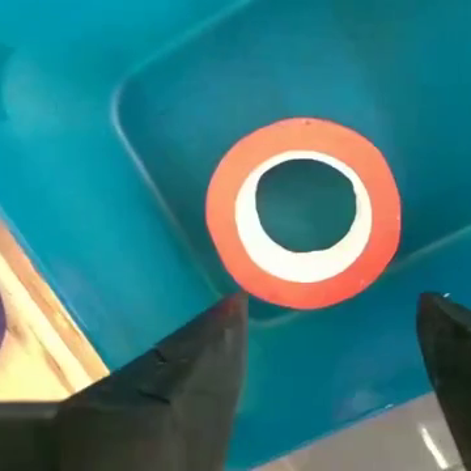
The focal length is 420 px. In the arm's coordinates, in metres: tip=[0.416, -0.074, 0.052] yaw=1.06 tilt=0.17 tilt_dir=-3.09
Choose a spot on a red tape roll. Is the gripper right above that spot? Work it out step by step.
Red tape roll: pixel (304, 215)
Spot straight below the gripper: (340, 269)
Offset right in the picture ~ -0.014 m
Offset up in the picture ~ 0.014 m
Picture right, in the arm's axes = (cos(yaw), sin(yaw)) = (cos(1.06), sin(1.06)) = (0.489, 0.872)
Picture up, in the arm's axes = (-sin(yaw), cos(yaw)) = (-0.872, 0.489)
Move = offset right * picture right + offset up * picture up = -0.014 * (0.489, 0.872) + 0.014 * (-0.872, 0.489) = (-0.019, -0.005) m
Target = tip + move = (0.416, -0.074) + (-0.019, -0.005) = (0.397, -0.079) m
Length of the move = sqrt((-0.019)**2 + (-0.005)**2) = 0.01965 m
Lined up (within 0.02 m)? 0.01965 < 0.02, so yes
